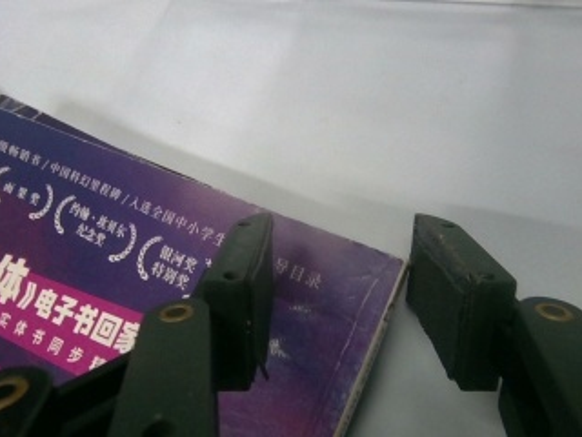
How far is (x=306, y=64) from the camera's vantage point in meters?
0.147

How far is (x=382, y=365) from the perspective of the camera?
106 mm

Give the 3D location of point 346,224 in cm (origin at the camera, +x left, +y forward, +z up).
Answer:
(-1.7, 12.2, -0.2)

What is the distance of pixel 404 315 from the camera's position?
10.2cm

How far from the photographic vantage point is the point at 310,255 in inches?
4.26

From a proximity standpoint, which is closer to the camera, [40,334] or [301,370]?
[301,370]

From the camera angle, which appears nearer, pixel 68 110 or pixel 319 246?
pixel 319 246

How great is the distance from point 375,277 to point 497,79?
75 millimetres

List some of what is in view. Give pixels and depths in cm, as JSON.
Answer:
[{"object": "cover", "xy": [59, 301], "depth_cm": 13.5}]

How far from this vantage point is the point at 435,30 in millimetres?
131

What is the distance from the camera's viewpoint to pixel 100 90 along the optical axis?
19.0 centimetres

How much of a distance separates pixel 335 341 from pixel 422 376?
0.081 feet

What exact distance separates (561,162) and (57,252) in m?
0.161

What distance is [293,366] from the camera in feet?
0.333

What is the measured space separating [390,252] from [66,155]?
0.122 m

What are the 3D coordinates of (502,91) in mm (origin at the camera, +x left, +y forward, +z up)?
(-64, 116, 38)

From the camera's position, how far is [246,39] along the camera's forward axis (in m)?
0.163

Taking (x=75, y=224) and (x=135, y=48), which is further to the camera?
(x=135, y=48)
